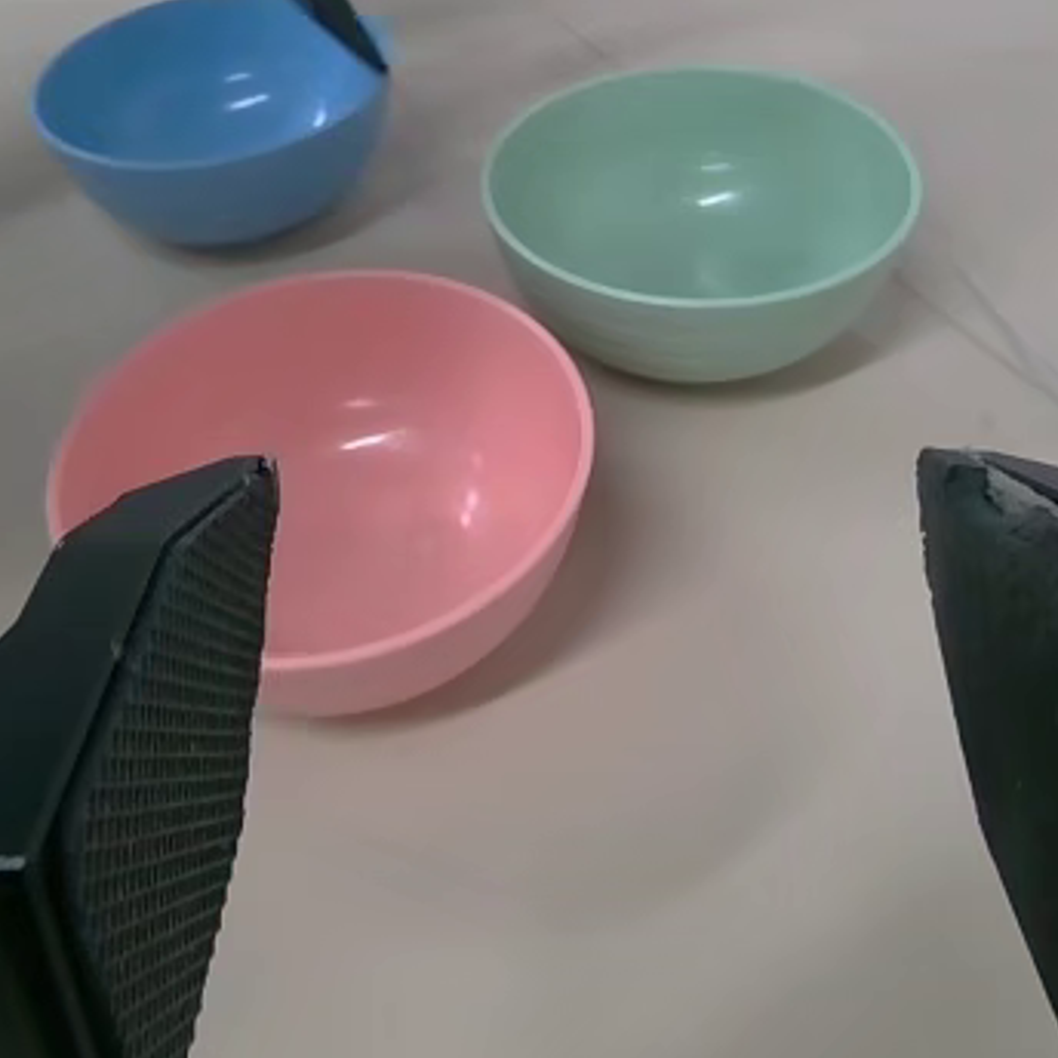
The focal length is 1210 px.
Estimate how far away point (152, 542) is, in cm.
7.8
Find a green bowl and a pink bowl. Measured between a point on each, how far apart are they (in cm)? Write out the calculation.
Green bowl: at (699, 222), depth ≈ 42.1 cm
Pink bowl: at (425, 419), depth ≈ 36.0 cm
Difference across the image ≈ 11.3 cm
Depth difference = 42.1 − 36.0 = 6.1 cm
Straight-line distance = √(difference across the image² + depth difference²) = √(11.3² + 6.1²) = 12.8 cm
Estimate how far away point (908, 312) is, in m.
0.395
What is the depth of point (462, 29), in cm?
55.8
